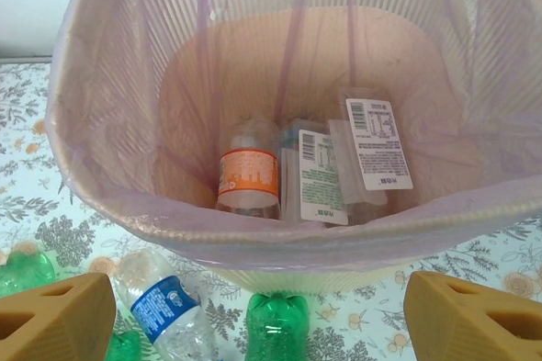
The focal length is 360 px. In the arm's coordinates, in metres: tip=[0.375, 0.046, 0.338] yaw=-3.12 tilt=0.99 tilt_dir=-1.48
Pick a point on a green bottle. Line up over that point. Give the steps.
Green bottle: pixel (275, 334)
Where the gripper would land: (289, 346)
Offset right in the image ~ -0.013 m
Offset up in the image ~ 0.010 m
Image right, in the arm's axes = (cos(yaw), sin(yaw)) = (cos(-3.12), sin(-3.12)) = (-1.000, -0.022)
Image up, in the arm's axes = (-sin(yaw), cos(yaw)) = (0.022, -1.000)
Move = offset right * image right + offset up * image up = -0.013 * (-1.000, -0.022) + 0.010 * (0.022, -1.000) = (0.013, -0.010) m
Goal = tip + move = (0.375, 0.046) + (0.013, -0.010) = (0.388, 0.036) m
Length of the move = sqrt(0.013**2 + (-0.010)**2) = 0.016 m
Lined up before the move (within 0.02 m)? 0.016 < 0.02, so yes
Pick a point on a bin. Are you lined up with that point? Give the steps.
Bin: pixel (279, 250)
Where the gripper would land: (289, 346)
Offset right in the image ~ 0.003 m
Offset up in the image ~ 0.021 m
Image right, in the arm's axes = (cos(yaw), sin(yaw)) = (cos(-3.12), sin(-3.12)) = (-1.000, -0.022)
Image up, in the arm's axes = (-sin(yaw), cos(yaw)) = (0.022, -1.000)
Move = offset right * image right + offset up * image up = 0.003 * (-1.000, -0.022) + 0.021 * (0.022, -1.000) = (-0.003, -0.021) m
Goal = tip + move = (0.375, 0.046) + (-0.003, -0.021) = (0.372, 0.025) m
Length of the move = sqrt((-0.003)**2 + (-0.021)**2) = 0.021 m
Lined up (within 0.02 m)? 0.021 >= 0.02, so no
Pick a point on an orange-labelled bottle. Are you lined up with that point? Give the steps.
Orange-labelled bottle: pixel (249, 173)
Where the gripper would land: (289, 346)
Offset right in the image ~ -0.029 m
Offset up in the image ~ 0.140 m
Image right, in the arm's axes = (cos(yaw), sin(yaw)) = (cos(-3.12), sin(-3.12)) = (-1.000, -0.022)
Image up, in the arm's axes = (-sin(yaw), cos(yaw)) = (0.022, -1.000)
Move = offset right * image right + offset up * image up = -0.029 * (-1.000, -0.022) + 0.140 * (0.022, -1.000) = (0.032, -0.139) m
Goal = tip + move = (0.375, 0.046) + (0.032, -0.139) = (0.407, -0.093) m
Length of the move = sqrt(0.032**2 + (-0.139)**2) = 0.143 m
Lined up (within 0.02 m)? 0.143 >= 0.02, so no
